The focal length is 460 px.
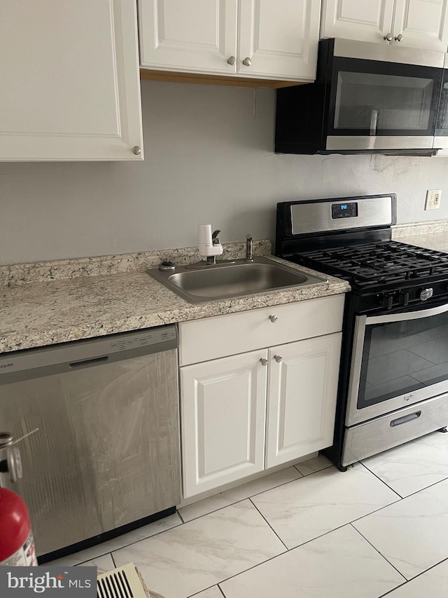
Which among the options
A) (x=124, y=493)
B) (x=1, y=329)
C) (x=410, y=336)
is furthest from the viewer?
(x=410, y=336)

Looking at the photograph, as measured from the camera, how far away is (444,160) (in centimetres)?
272

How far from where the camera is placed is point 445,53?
197cm

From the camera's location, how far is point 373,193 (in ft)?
8.21

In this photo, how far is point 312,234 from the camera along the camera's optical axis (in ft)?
7.43

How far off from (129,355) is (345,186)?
1529 mm

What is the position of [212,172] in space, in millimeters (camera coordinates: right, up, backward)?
(-52, 565, -2047)

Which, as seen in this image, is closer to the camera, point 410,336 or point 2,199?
point 2,199

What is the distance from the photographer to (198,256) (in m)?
2.11

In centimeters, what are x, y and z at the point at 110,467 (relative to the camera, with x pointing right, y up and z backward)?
(-39, -57, -156)

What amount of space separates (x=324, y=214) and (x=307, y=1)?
0.92 meters

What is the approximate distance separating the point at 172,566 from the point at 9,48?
174 centimetres

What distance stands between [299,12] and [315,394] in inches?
58.5

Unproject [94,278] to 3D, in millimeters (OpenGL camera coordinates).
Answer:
(-528, 83, -1875)

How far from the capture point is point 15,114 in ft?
4.42

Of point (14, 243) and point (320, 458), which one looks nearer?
point (14, 243)

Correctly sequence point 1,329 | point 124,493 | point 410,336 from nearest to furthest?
point 1,329 → point 124,493 → point 410,336

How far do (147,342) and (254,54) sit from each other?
43.3 inches

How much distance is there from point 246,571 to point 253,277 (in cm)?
119

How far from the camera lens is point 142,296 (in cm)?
165

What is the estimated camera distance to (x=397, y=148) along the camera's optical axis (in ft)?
6.48

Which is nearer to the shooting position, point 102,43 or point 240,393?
point 102,43

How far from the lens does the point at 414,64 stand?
191 centimetres
